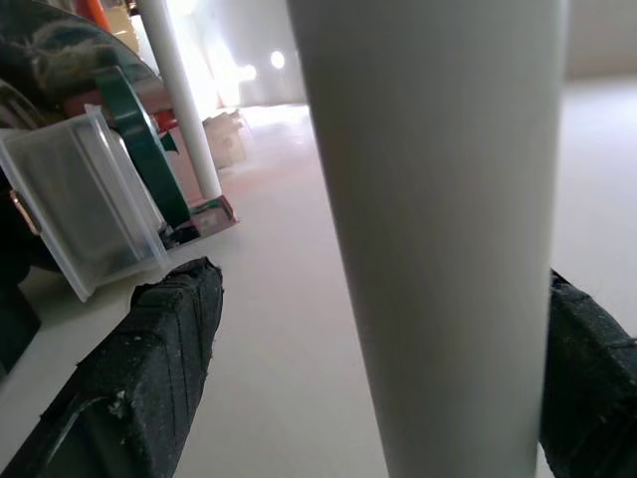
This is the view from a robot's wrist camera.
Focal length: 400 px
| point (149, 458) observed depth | 2.5 inches |
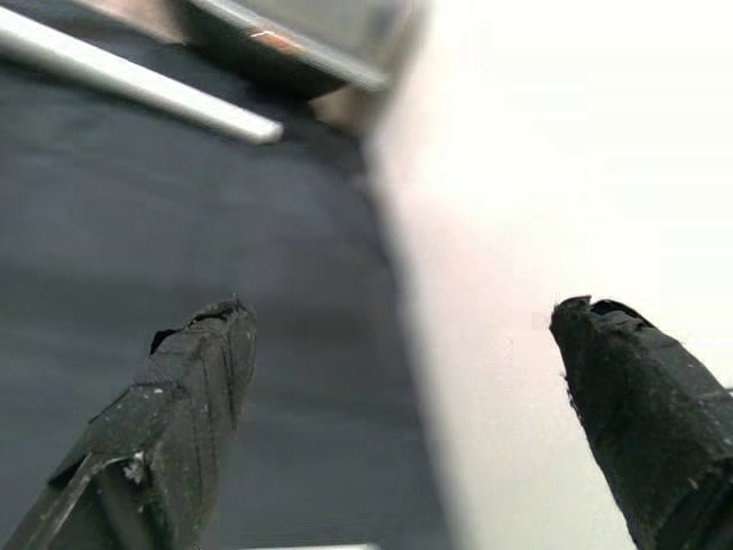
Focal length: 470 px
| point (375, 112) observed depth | 32.6 inches |
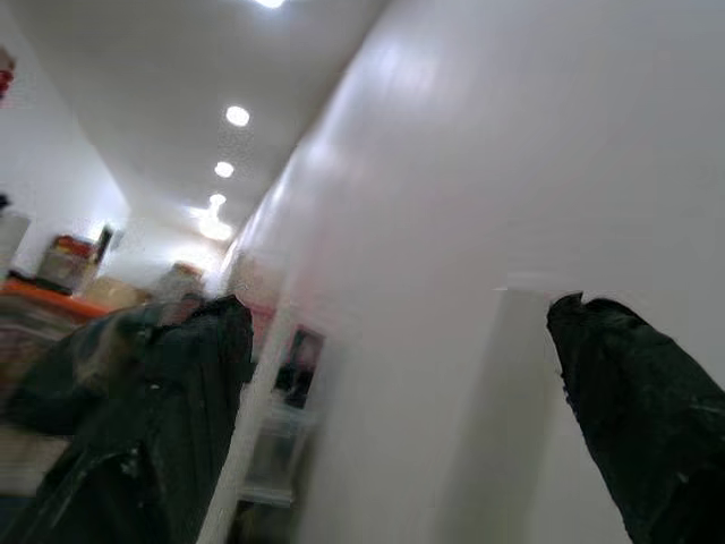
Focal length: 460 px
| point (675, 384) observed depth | 2.7 inches |
